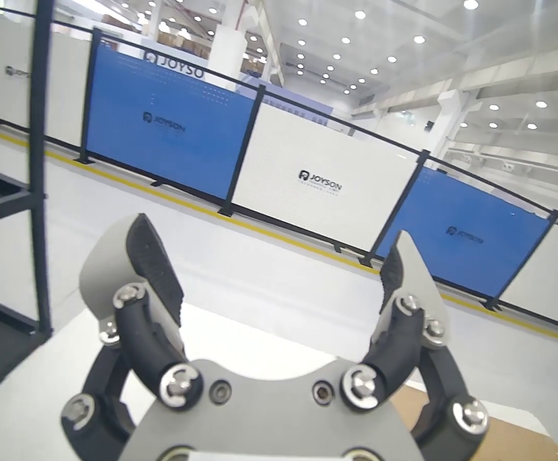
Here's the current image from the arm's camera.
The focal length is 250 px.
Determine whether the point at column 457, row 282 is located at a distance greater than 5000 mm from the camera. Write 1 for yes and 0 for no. 0
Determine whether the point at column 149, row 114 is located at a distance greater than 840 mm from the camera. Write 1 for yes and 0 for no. 1
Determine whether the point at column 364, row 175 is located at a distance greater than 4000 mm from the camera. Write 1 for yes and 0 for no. 0
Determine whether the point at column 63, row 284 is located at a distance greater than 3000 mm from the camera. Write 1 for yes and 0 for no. 0
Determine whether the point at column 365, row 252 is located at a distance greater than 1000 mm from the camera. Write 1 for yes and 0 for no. 1
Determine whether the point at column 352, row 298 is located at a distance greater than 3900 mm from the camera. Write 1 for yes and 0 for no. 0
